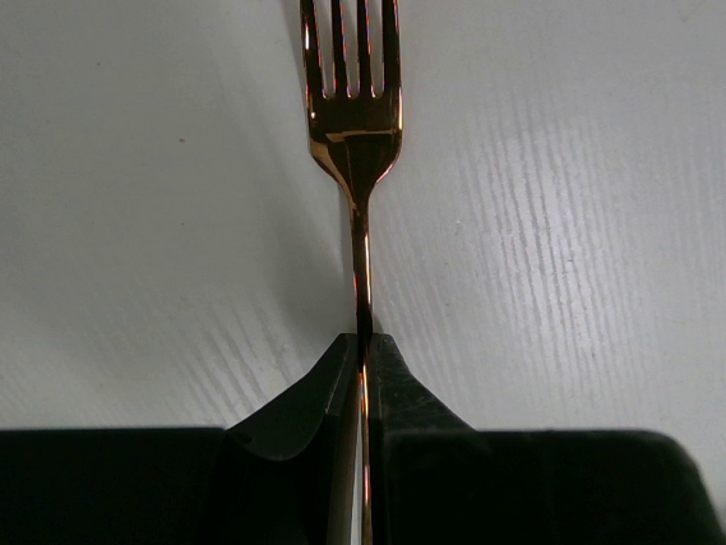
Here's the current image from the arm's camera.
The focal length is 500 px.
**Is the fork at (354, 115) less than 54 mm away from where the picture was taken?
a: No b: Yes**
a

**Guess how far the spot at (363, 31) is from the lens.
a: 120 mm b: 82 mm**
a

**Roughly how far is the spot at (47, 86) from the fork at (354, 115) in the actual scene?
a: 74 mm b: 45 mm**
a

